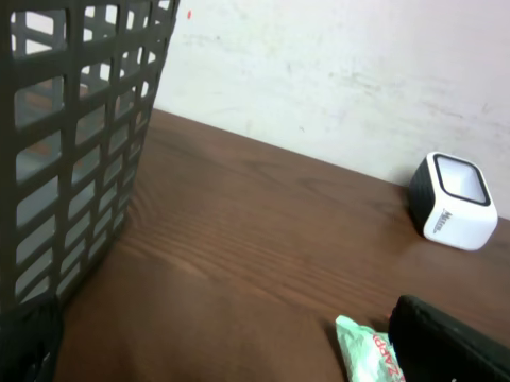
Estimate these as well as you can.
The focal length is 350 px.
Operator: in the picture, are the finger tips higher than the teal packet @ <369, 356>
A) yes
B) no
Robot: A)
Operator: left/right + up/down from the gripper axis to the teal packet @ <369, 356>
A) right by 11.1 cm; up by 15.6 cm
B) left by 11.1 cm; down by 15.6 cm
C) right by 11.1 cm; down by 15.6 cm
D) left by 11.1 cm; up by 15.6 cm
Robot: C)
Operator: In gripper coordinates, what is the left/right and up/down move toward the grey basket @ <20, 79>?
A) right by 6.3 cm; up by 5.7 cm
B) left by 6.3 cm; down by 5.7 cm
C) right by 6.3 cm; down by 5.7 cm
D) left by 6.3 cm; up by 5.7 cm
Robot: D)
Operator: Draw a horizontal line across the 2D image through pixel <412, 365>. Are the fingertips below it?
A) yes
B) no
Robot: B)
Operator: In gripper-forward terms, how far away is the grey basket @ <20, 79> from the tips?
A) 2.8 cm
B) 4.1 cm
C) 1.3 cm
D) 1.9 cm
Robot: B)
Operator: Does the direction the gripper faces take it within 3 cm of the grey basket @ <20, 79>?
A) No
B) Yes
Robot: A)
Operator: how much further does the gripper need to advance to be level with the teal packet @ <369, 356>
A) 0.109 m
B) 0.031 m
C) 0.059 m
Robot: A)
